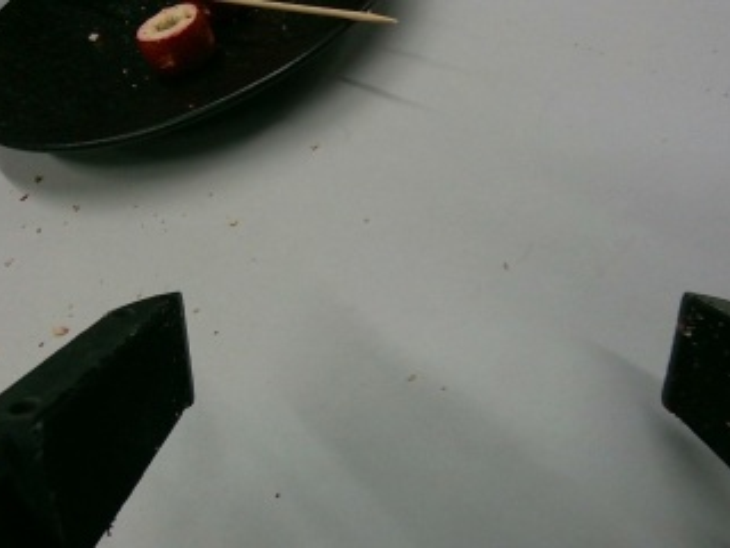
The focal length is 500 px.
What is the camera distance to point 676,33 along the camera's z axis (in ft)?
0.538

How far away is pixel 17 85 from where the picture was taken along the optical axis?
0.219m

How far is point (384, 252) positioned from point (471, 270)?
1.00 inches

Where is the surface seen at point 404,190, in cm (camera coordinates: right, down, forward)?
(1.2, -2.6, 15.3)

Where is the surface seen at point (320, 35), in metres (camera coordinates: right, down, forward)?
(-0.015, -0.083, 0.174)

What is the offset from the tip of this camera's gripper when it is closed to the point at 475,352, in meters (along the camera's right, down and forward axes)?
(0.014, 0.012, 0.006)

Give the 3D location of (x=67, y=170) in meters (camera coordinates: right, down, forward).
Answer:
(-0.119, -0.042, 0.202)

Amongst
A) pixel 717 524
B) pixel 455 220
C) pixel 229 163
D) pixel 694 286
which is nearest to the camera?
pixel 717 524

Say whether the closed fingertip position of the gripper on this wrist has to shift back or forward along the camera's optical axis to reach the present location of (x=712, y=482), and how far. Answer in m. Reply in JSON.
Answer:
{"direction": "back", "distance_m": 0.021}

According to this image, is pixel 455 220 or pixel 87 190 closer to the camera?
pixel 455 220

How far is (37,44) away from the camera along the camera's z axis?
241 millimetres

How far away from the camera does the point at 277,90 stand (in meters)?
0.199

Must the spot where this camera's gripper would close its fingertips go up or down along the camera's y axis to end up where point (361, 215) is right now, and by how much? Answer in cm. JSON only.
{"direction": "up", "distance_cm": 2.4}

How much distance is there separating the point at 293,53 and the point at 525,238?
103 mm

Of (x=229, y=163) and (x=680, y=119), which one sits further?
(x=229, y=163)

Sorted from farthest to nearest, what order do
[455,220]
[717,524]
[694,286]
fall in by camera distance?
[455,220], [694,286], [717,524]

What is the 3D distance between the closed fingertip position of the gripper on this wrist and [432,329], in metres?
0.015

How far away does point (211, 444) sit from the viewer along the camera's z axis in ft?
0.397

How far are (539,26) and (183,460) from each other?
0.187 meters

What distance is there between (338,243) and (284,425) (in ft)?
0.179

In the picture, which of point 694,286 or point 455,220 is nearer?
point 694,286

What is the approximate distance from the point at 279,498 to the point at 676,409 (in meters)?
0.084

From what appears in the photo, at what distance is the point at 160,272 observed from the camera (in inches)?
6.20

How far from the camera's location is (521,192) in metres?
0.142

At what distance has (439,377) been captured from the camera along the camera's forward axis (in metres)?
0.116

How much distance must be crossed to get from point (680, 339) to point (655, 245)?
4.9 cm

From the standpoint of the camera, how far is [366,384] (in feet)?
0.393
